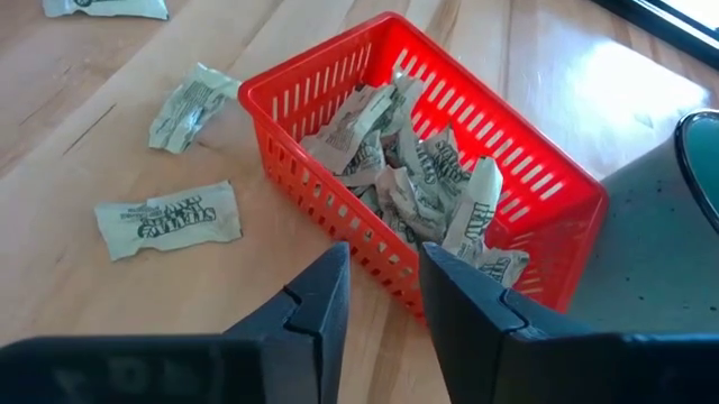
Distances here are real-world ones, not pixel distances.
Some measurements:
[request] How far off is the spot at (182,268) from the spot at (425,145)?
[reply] Between the spot at (425,145) and the spot at (182,268), the distance is 13.9 cm.
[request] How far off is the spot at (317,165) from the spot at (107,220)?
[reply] Between the spot at (107,220) and the spot at (317,165), the distance is 9.0 cm.
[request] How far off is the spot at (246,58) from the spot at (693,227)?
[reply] Between the spot at (693,227) and the spot at (246,58), the distance is 23.4 cm.
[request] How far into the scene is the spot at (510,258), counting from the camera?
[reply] The estimated depth of the spot at (510,258) from the camera is 16.9 cm.
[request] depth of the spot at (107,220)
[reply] The spot at (107,220) has a depth from the camera of 14.7 cm.
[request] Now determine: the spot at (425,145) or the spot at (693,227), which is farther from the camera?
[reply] Ranking the spot at (425,145) and the spot at (693,227) by depth, the farther comes out as the spot at (425,145).
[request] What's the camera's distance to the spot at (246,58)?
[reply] In this image, the depth of the spot at (246,58) is roughly 22.2 cm.
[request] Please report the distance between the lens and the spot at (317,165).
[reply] The z-distance from the camera to the spot at (317,165) is 13.5 cm.
